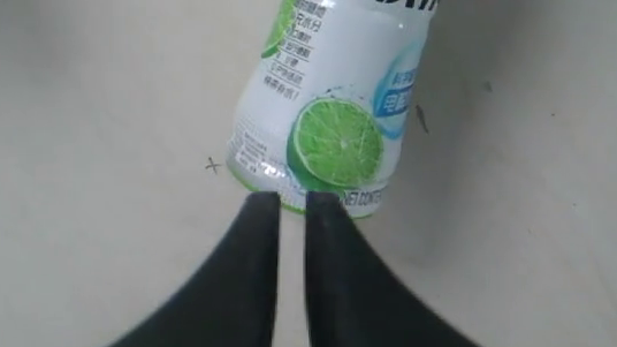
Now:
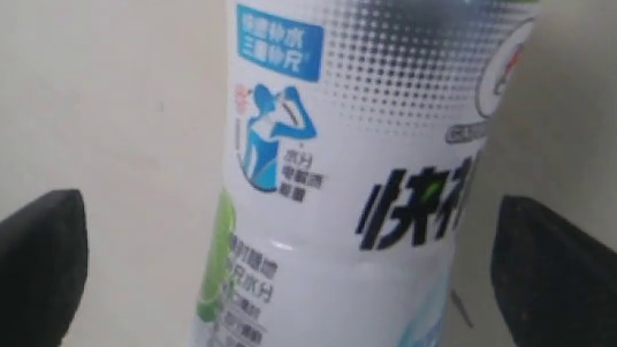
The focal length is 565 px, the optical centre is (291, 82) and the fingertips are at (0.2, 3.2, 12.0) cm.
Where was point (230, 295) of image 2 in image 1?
[291, 33]
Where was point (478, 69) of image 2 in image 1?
out of view
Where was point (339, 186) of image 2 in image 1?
out of view
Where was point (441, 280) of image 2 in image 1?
[418, 41]
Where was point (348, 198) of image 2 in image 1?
out of view
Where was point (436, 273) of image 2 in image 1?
[416, 34]
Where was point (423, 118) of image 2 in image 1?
out of view
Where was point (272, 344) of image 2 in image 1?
[315, 55]
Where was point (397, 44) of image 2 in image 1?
out of view
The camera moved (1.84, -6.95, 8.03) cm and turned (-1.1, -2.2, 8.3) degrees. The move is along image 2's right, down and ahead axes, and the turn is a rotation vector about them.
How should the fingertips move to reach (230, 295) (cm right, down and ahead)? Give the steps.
Same point in image 1: (291, 33)
Lens distortion: small
Corrected for the turn = (291, 33) rotated by (1.1, 2.2, -8.3) degrees = (305, 21)
Shift in y = 21 - 295 = -274 px
Pixels from centre = 21 - 82 = -61 px
Depth = (focal length · move down - pixels from centre · move ahead) / shift = (565 · (-6.95) - (-61) · 8.03) / (-274) = (-3926.75 - (-489.83)) / (-274) = -3436.92 / (-274) = 12.5 cm
Right of the camera = (x - centre x) · depth / focal length = (230 - 291) · 12.5 / 565 = -1.3 cm
Down from the camera = (y - centre y) · depth / focal length = (295 - 82) · 12.5 / 565 = 4.7 cm
Offset = (right, down, depth) - fingertips = (-1.3, 4.7, 12.5) - (0.2, 3.2, 12.0) = (-1.5, 1.5, 0.5) cm
Would the fingertips close on that exact spot? maybe
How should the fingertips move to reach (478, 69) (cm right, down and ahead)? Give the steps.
Same point in image 1: out of view, so can't triangulate
Estimated depth ≈ 10.6 cm
Right of the camera = (x - centre x) · depth / focal length = (478 - 291) · 10.6 / 565 = 3.5 cm
Down from the camera = (y - centre y) · depth / focal length = (69 - 82) · 10.6 / 565 = -0.2 cm
Offset = (right, down, depth) - fingertips = (3.5, -0.2, 10.6) - (0.2, 3.2, 12.0) = (3.3, -3.4, -1.4) cm
Would the fingertips close on that exact spot? no
